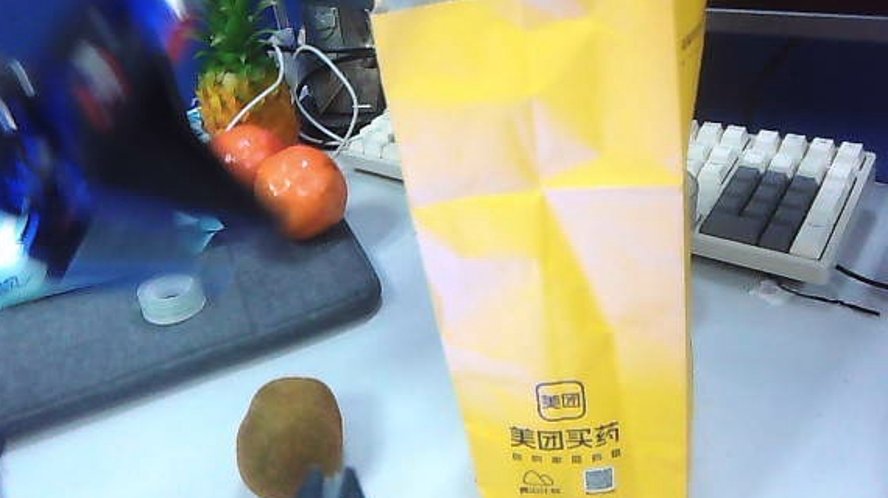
In a horizontally flipped, selfie-style version of this photo, is the fuzzy olive-brown oval kiwifruit on the right or left?
A. left
B. right
B
To keep the fuzzy olive-brown oval kiwifruit in the shot while discarding one half, right or left, which half goes?
A. left
B. right
B
